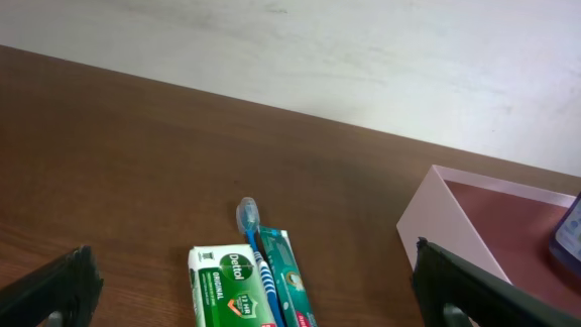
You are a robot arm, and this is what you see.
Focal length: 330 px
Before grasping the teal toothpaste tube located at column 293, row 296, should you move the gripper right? yes
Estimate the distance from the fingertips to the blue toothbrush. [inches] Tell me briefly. The blue toothbrush lies roughly 9.4in from the fingertips.
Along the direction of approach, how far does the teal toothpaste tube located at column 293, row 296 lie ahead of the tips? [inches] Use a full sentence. Moving straight along its axis, the tool tip reaches the level of the teal toothpaste tube located at column 293, row 296 after 4.5in.
